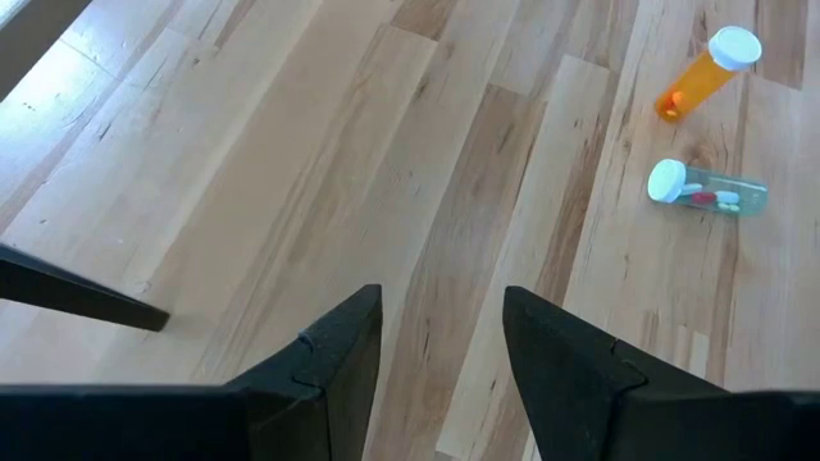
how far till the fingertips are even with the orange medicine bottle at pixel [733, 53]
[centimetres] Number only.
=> 15.7
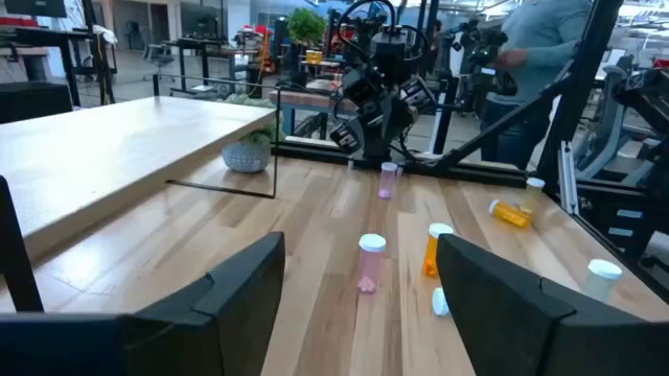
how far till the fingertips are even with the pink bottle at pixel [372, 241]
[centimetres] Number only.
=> 21.3
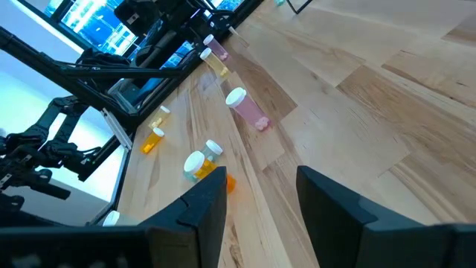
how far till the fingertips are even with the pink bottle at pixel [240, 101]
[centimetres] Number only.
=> 18.4
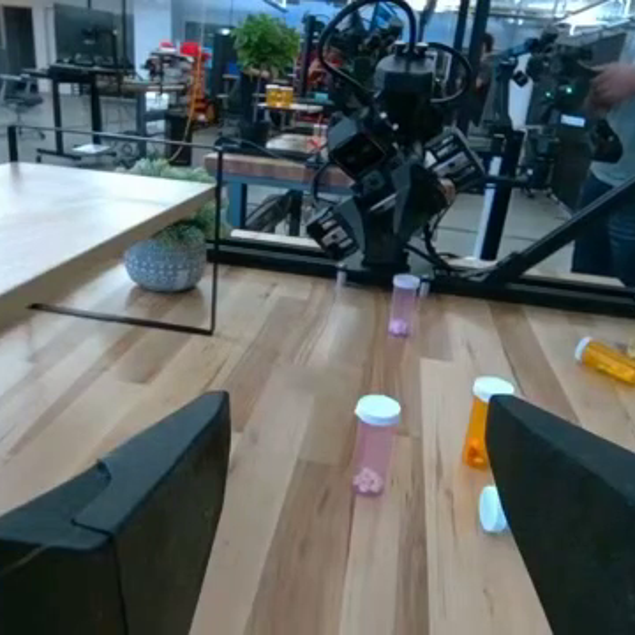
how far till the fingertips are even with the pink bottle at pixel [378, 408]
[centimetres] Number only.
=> 21.3
